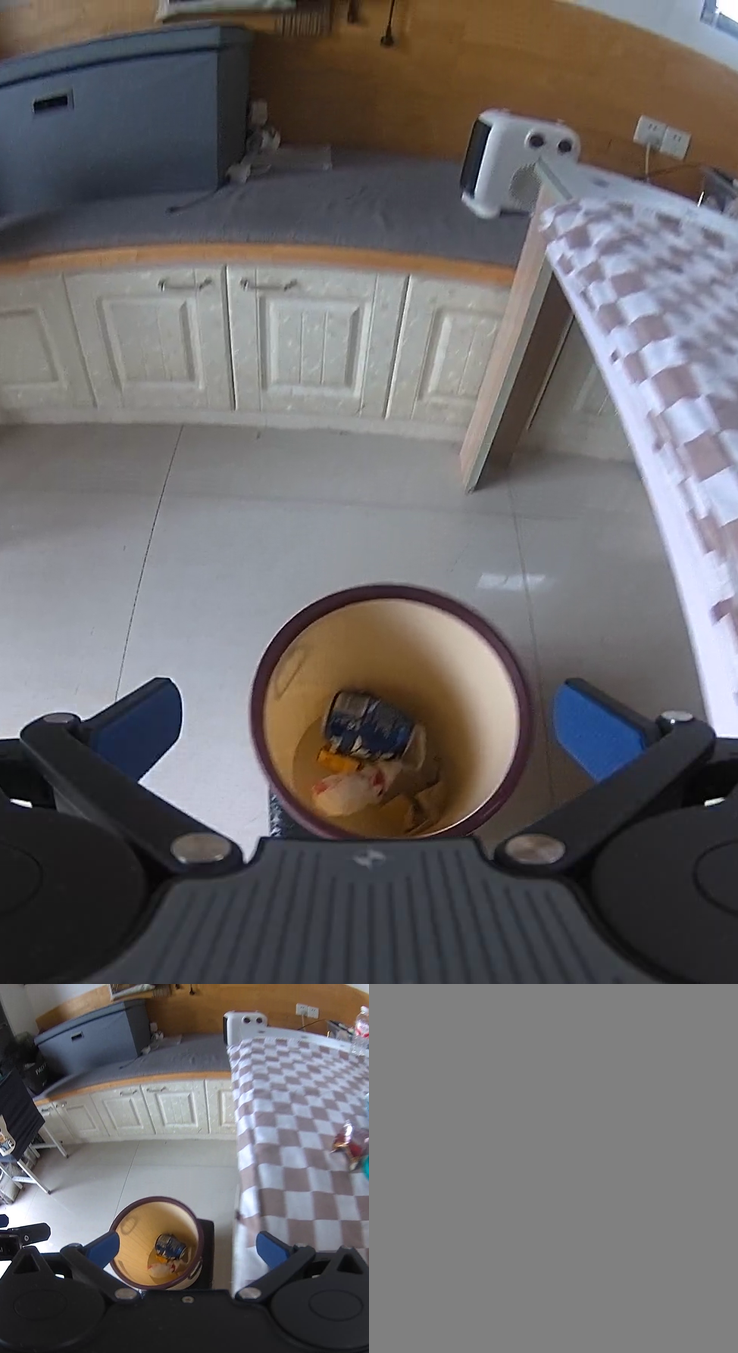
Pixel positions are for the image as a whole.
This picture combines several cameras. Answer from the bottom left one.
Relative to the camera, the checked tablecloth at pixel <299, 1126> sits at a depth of twelve inches.
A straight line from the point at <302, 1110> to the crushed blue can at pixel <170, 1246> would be twenty-one inches long.
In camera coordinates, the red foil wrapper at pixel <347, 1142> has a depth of ten inches.
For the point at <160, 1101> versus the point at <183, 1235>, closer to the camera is the point at <183, 1235>.
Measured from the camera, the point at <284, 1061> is eighteen inches away.
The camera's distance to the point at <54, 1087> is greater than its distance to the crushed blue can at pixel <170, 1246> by twenty inches.
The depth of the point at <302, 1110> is thirteen inches.
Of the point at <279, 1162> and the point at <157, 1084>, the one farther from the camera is the point at <157, 1084>.
